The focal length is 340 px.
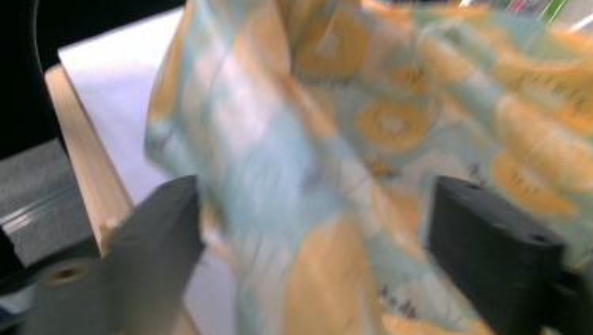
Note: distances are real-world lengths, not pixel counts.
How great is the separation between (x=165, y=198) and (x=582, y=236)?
18.3 centimetres

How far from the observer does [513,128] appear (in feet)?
0.485

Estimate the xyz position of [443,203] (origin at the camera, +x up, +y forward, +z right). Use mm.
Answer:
(-10, 93, 39)

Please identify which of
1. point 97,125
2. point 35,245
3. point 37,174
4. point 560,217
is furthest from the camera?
point 37,174

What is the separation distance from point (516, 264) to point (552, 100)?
0.106 metres

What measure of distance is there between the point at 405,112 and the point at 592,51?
9.0 cm

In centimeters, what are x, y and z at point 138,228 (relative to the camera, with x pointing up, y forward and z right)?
(-1.2, 6.4, -3.0)

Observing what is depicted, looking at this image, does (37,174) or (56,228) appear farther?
(37,174)

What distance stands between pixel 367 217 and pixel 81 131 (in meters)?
0.318

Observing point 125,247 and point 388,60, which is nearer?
point 125,247

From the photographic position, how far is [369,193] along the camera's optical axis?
0.134 m

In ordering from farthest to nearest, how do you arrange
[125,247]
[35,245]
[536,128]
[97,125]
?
[35,245]
[97,125]
[536,128]
[125,247]

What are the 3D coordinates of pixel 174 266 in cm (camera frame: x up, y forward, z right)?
(-2.0, 6.8, -2.5)

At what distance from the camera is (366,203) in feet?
0.432

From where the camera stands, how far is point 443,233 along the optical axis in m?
0.093

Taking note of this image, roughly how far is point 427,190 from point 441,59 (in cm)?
7.7

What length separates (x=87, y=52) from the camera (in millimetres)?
454

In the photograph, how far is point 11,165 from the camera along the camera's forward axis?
1444 millimetres

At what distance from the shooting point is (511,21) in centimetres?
16.5

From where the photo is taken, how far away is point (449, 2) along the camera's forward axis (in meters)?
0.257

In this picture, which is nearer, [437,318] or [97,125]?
[437,318]

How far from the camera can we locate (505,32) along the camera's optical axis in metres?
0.163

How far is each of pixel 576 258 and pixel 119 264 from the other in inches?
7.60
